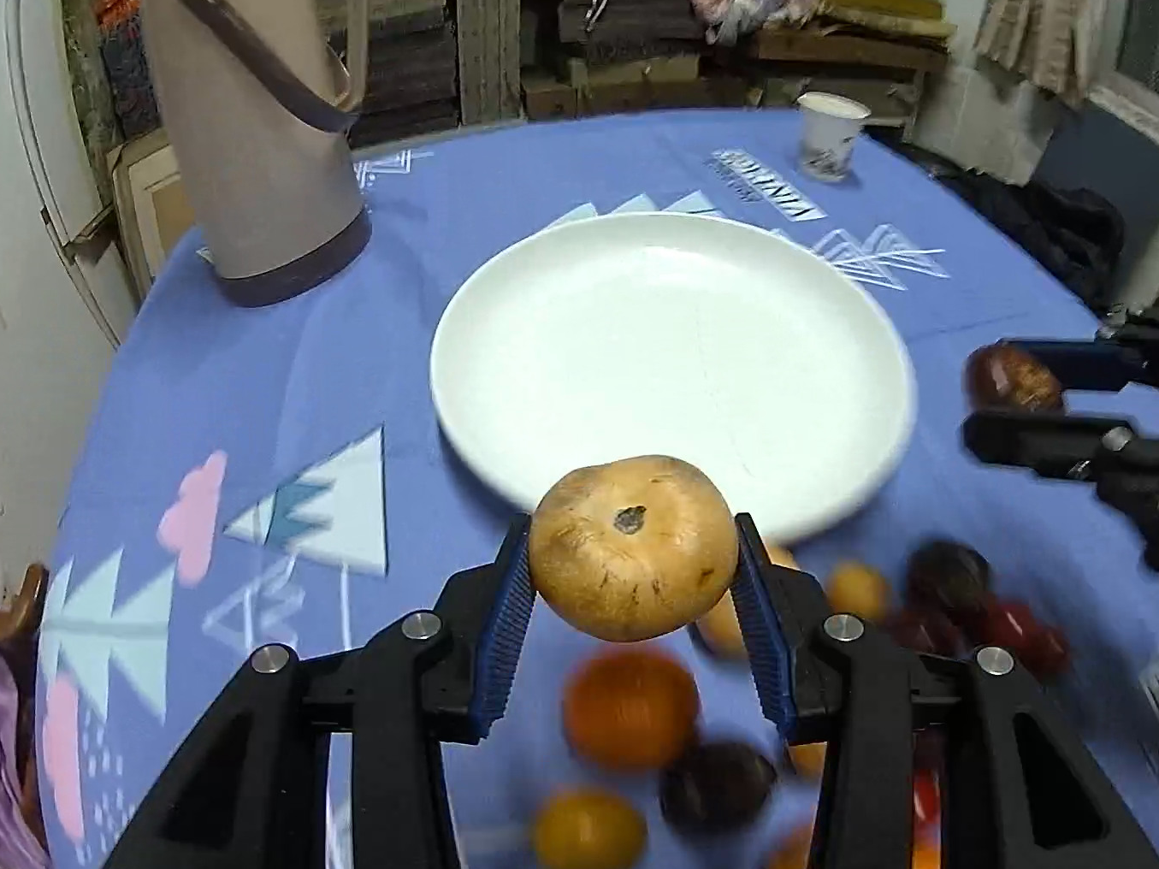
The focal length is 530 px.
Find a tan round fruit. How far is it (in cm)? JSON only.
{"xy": [633, 547], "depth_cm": 9.6}
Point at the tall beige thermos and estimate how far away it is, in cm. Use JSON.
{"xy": [265, 94], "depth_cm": 25.3}
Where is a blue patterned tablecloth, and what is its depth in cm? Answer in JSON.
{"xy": [231, 410], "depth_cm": 27.4}
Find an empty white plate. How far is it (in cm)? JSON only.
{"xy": [599, 316], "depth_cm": 32.4}
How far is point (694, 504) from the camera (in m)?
0.104
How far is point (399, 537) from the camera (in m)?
0.225
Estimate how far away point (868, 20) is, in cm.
109.8
